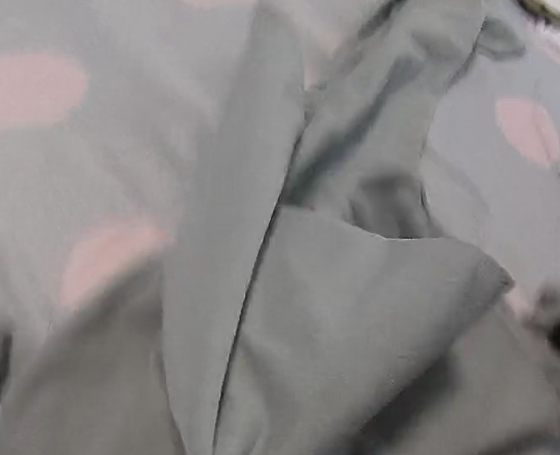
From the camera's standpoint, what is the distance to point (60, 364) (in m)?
0.252

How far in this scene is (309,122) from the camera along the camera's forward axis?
0.364 metres

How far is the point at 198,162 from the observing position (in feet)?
1.167

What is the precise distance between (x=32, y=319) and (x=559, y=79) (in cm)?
50.8

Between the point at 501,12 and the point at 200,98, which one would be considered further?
the point at 501,12

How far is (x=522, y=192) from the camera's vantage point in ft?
1.391

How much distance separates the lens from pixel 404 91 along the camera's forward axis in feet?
1.447

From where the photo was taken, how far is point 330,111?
14.92 inches

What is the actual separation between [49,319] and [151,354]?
5.3 cm

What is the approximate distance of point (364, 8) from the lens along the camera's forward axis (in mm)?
517

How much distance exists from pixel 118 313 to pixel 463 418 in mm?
160

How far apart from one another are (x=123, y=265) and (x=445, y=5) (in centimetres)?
34.7

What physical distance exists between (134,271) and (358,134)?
0.172 metres

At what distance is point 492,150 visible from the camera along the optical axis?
1.450 ft

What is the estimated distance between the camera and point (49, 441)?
228mm

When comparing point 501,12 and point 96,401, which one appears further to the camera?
point 501,12

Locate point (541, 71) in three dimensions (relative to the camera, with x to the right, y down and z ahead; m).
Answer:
(0.246, -0.155, 0.546)

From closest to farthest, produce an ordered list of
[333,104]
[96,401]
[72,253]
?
[96,401] < [72,253] < [333,104]

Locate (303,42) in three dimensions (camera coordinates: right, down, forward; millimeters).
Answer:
(20, -140, 460)

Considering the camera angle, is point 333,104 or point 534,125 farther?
point 534,125

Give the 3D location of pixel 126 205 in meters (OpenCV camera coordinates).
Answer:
(-0.080, -0.013, 0.324)

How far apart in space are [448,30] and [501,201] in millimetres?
148

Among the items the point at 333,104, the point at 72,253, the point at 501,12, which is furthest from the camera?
the point at 501,12
